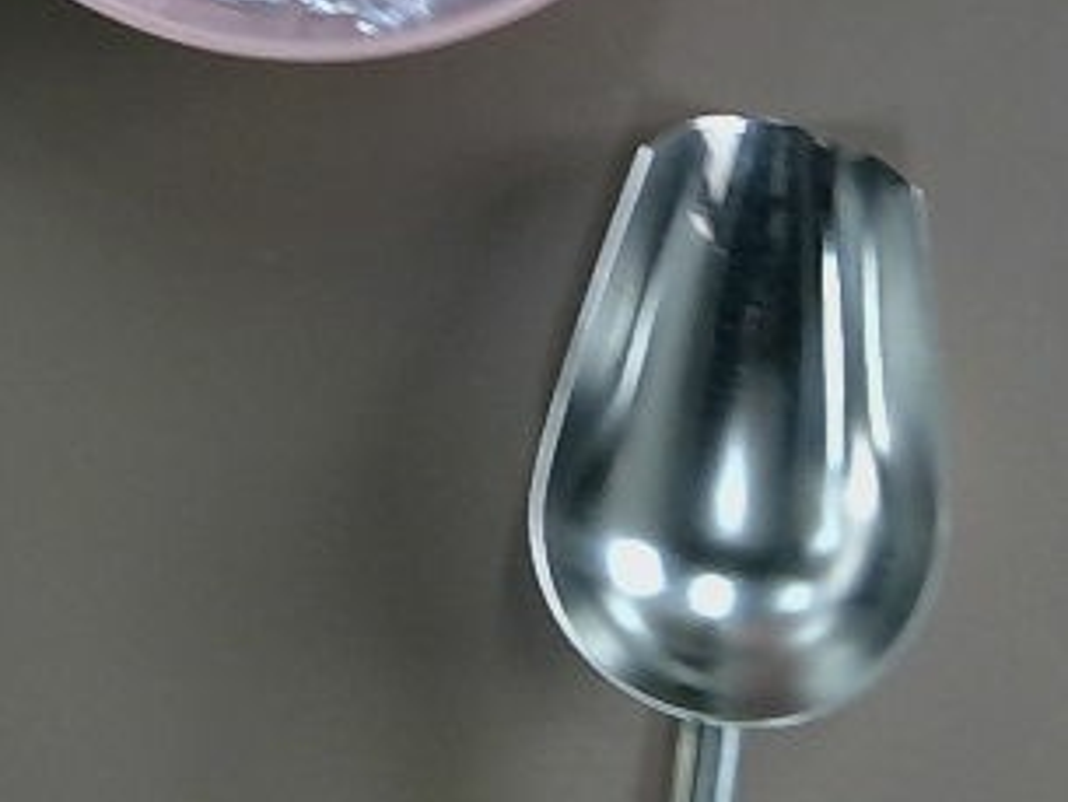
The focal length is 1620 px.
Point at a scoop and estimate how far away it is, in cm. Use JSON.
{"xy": [737, 492], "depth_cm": 38.1}
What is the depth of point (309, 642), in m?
0.423
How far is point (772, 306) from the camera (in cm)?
38.6
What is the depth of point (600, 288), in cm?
39.0
